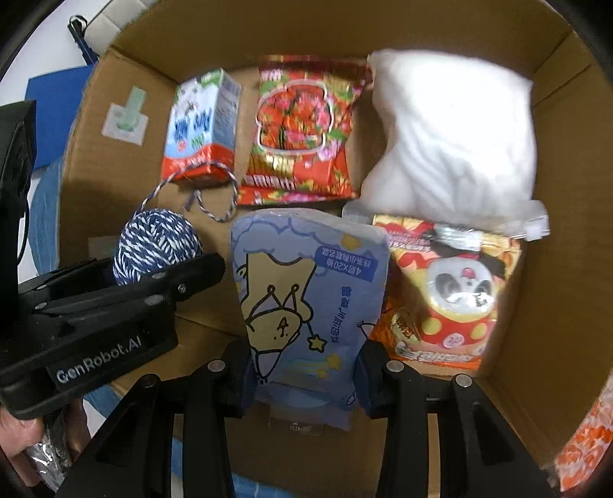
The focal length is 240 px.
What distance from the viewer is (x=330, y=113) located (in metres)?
0.13

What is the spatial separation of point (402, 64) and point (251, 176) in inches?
4.60

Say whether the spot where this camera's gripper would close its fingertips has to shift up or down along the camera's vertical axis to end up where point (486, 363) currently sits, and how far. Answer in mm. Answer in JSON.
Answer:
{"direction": "down", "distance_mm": 43}

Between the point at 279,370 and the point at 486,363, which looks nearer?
the point at 279,370

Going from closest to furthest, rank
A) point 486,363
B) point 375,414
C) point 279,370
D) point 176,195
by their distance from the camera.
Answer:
1. point 375,414
2. point 279,370
3. point 486,363
4. point 176,195

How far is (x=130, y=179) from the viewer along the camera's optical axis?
0.15 meters

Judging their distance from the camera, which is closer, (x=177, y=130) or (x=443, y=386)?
(x=443, y=386)

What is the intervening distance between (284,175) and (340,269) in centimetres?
8.4

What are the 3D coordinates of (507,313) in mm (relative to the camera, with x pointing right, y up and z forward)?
(138, -38, 116)

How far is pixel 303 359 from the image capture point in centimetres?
8.8

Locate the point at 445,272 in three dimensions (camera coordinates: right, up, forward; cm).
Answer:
(7.2, -0.8, 10.8)

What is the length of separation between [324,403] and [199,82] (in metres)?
0.24

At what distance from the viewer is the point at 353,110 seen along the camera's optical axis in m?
0.14

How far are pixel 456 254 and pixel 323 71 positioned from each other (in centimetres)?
14.2

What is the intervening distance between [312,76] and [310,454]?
23.0cm

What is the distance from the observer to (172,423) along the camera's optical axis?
6.1 centimetres

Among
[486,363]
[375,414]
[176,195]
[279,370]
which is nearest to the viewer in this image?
[375,414]

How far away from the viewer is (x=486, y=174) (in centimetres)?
8.2

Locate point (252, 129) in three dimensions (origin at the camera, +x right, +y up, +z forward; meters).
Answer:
(-0.045, 0.104, 0.168)

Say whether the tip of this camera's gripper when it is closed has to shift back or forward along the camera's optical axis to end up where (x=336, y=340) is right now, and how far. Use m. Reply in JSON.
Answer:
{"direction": "back", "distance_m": 0.043}

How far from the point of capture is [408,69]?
0.269 ft

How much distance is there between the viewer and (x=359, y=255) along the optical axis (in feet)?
0.26

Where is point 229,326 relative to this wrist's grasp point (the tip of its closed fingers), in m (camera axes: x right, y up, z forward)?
(-0.070, -0.024, 0.065)

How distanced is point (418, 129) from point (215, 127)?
0.14m

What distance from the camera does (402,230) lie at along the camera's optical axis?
122mm

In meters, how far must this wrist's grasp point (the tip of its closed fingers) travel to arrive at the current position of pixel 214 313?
0.11

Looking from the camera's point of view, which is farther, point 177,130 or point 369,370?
point 177,130
